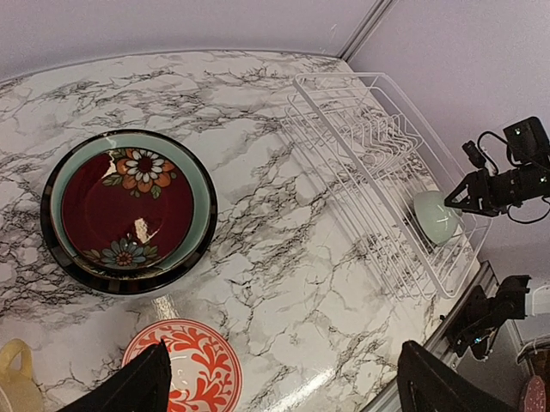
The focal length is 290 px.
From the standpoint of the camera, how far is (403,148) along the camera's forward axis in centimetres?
67.2

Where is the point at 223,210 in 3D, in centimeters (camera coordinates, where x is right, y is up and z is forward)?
(-7.8, 0.1, 38.8)

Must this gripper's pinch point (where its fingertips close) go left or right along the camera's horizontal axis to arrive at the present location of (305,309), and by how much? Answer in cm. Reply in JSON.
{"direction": "right", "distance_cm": 3.2}

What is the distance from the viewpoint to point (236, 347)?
1.025ft

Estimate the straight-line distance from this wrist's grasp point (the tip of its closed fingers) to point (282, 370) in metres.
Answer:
0.267

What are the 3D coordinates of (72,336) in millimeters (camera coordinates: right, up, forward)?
(-225, -136, 238)

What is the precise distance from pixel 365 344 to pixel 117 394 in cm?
39.2

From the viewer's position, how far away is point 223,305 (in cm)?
32.9

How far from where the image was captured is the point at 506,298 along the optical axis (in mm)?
400

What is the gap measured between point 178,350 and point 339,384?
0.216 m

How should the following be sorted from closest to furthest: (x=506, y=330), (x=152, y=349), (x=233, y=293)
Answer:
(x=152, y=349), (x=233, y=293), (x=506, y=330)

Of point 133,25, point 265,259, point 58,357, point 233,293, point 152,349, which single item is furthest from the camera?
point 133,25

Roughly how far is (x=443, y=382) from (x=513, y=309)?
0.506 m

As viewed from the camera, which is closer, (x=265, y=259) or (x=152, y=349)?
(x=152, y=349)

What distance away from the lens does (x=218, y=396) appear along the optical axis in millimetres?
248

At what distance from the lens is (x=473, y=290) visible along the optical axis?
1.778 feet

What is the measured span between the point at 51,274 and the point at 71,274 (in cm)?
4.5

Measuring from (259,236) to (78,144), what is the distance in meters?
0.277

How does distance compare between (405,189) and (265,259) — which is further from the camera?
(405,189)

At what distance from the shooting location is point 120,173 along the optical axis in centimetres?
31.9

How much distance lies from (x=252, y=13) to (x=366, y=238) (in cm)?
52.0

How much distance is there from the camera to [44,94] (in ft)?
1.110

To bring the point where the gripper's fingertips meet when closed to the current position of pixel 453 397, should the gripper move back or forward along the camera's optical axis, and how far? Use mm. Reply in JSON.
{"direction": "back", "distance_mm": 38}

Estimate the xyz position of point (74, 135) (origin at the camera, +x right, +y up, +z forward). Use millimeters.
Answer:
(-299, 111, 338)

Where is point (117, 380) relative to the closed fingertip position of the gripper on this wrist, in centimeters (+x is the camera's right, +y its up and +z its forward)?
(-4.8, 0.5, -2.9)

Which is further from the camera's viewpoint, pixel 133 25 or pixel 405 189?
pixel 405 189

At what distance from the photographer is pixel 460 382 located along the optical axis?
0.060 meters
